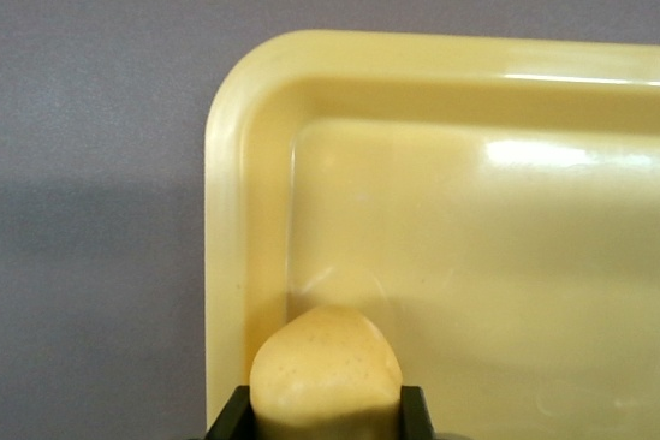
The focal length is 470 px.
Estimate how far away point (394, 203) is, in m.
0.185
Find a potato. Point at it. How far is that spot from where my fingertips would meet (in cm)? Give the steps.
Where the fingertips would meet: pixel (329, 431), depth ≈ 16.4 cm
Potato: pixel (326, 366), depth ≈ 13.5 cm
Ahead = object depth - fingertip depth = 13.5 - 16.4 = -2.9 cm
Right of the fingertips ≈ 0.1 cm
Down from the fingertips ≈ -3.0 cm
Total distance = √(ahead² + right² + down²) = √((-2.9)² + 0.1² + (-3.0)²) = 4.2 cm
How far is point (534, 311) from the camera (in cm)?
18.9
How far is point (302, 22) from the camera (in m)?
0.175
